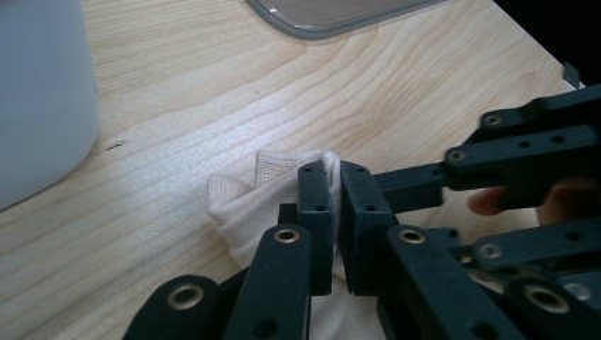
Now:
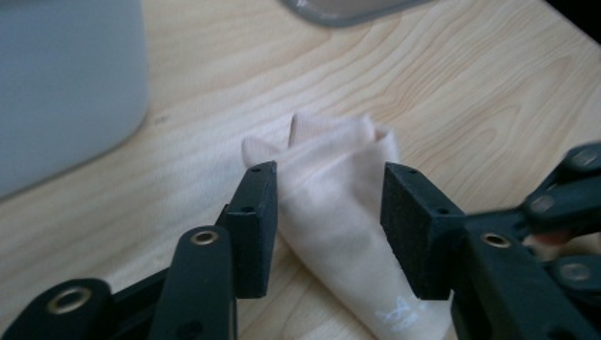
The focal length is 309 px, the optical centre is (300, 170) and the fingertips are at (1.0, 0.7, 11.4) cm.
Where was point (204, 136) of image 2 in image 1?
[167, 164]
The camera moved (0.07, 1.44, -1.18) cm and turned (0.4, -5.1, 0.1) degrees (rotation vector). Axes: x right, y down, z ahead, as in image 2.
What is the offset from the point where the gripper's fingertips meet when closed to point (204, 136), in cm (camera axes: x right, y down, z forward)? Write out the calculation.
Match in image 1: (167, 164)
Lens distortion: small
With the camera's turn undone = (167, 164) rotated by (-0.4, 5.1, -0.1) degrees = (198, 167)
Shift in y = 167 - 136 = 31 px
Pixels from centre = 167 - 170 = -3 px
Depth = (focal length * move down - pixels from centre * move ahead) / shift = (309 * 1.44 - (-3) * (-1.18)) / 31 = (444.96 - 3.54) / 31 = 441.42 / 31 = 14.2 cm
Right of the camera = (x - centre x) * depth / focal length = (204 - 300) * 14.2 / 309 = -4.4 cm
Down from the camera = (y - centre y) * depth / focal length = (136 - 170) * 14.2 / 309 = -1.6 cm
From the fingertips = (right, down, depth) - fingertips = (-4.4, -1.6, 14.2) - (1.0, 0.7, 11.4) = (-5.4, -2.3, 2.8) cm
Would the fingertips close on that exact spot? no
